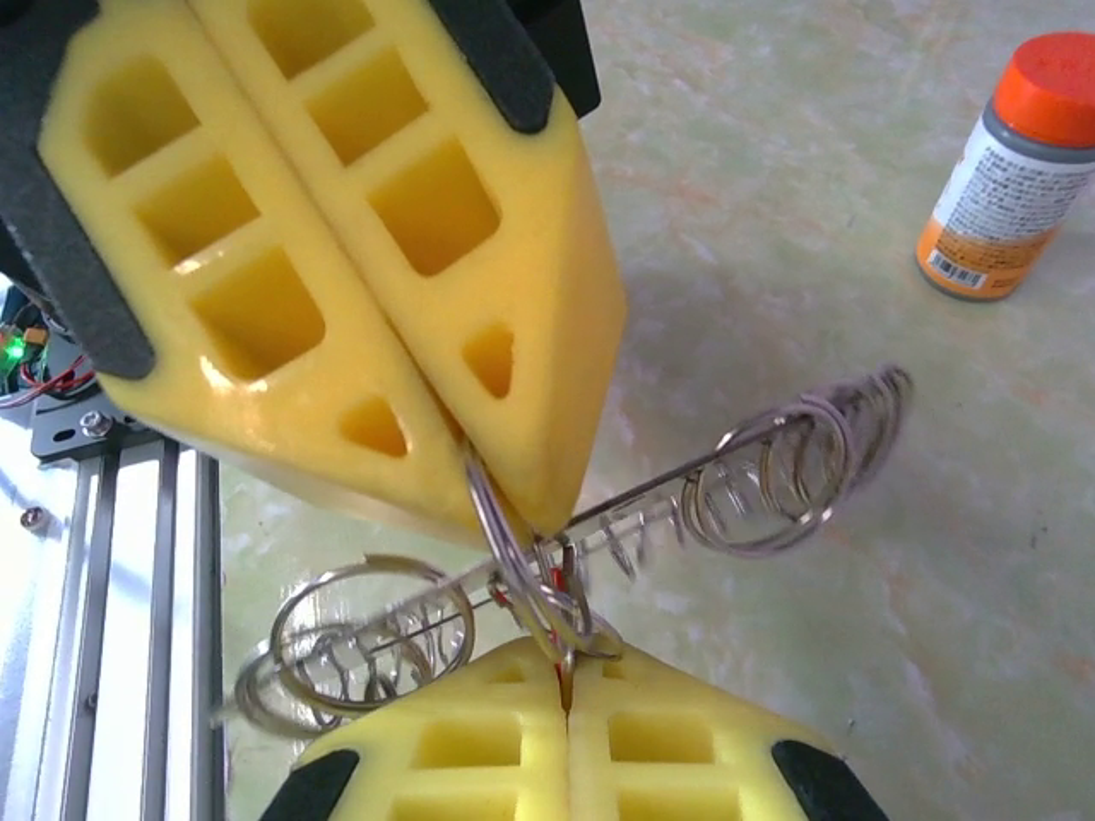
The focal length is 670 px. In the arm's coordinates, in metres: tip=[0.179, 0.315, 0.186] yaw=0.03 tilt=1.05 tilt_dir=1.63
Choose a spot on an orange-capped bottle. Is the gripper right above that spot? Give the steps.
Orange-capped bottle: pixel (1023, 166)
Going straight down, the gripper lands at: (564, 672)
Offset right in the image: about 0.190 m
Offset up in the image: about 0.211 m
Image right, in the arm's axes = (cos(yaw), sin(yaw)) = (cos(0.03), sin(0.03)) = (1.000, 0.030)
Image up, in the arm's axes = (-sin(yaw), cos(yaw)) = (-0.030, 1.000)
Move = offset right * image right + offset up * image up = 0.190 * (1.000, 0.030) + 0.211 * (-0.030, 1.000) = (0.184, 0.217) m
New position = tip + move = (0.179, 0.315) + (0.184, 0.217) = (0.363, 0.532) m
Length of the move = sqrt(0.184^2 + 0.217^2) = 0.285 m
Lined up (within 0.02 m)? 0.285 >= 0.02, so no
